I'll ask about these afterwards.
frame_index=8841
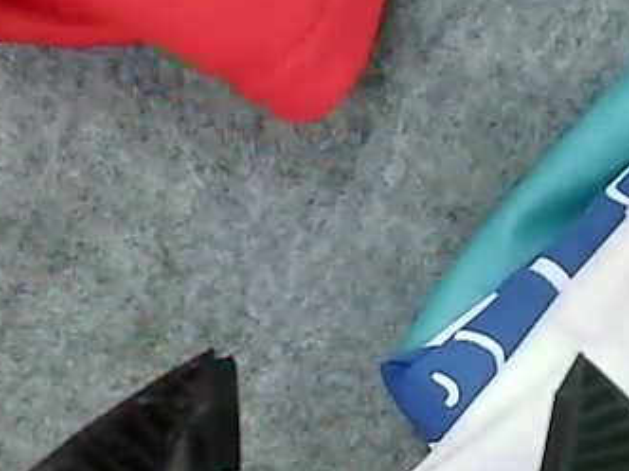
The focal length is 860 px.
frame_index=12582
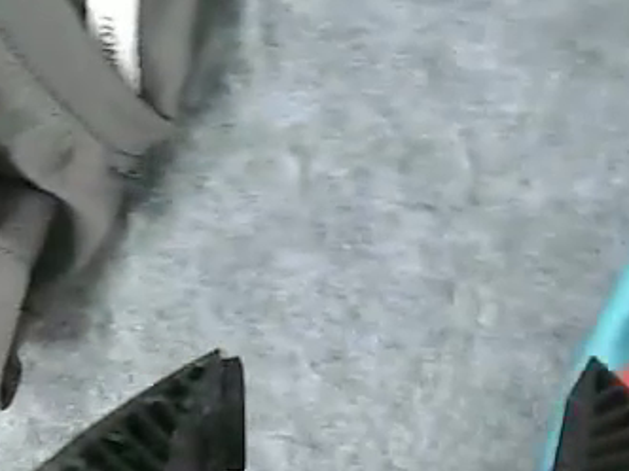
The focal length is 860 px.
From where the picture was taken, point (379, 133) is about 8.7 in away.
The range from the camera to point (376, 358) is 9.5 in.
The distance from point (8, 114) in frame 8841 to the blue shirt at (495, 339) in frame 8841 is 5.1 in.
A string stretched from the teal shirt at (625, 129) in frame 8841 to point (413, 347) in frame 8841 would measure 3.0 in.
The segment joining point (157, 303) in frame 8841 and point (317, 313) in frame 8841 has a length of 1.7 in.
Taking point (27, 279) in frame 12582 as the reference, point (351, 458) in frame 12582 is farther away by 1.9 in.
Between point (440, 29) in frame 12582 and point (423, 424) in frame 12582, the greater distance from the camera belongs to point (423, 424) in frame 12582.
